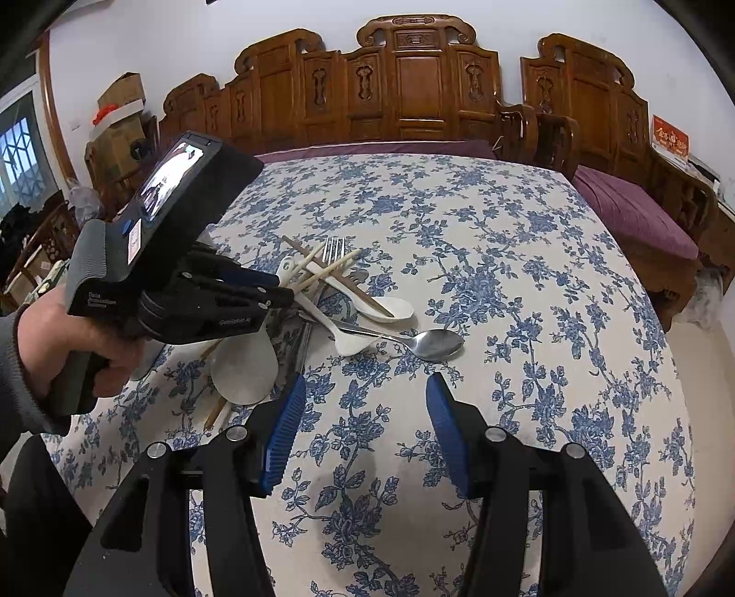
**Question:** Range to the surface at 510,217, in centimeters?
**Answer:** 34.7 cm

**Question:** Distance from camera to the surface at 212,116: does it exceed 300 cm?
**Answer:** No

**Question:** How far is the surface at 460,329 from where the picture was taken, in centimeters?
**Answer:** 23.0 cm

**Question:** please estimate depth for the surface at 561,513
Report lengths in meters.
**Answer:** 0.043 m

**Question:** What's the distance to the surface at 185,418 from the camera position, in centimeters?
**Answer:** 19.4 cm

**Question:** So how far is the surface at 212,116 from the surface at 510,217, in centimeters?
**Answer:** 172.6 cm

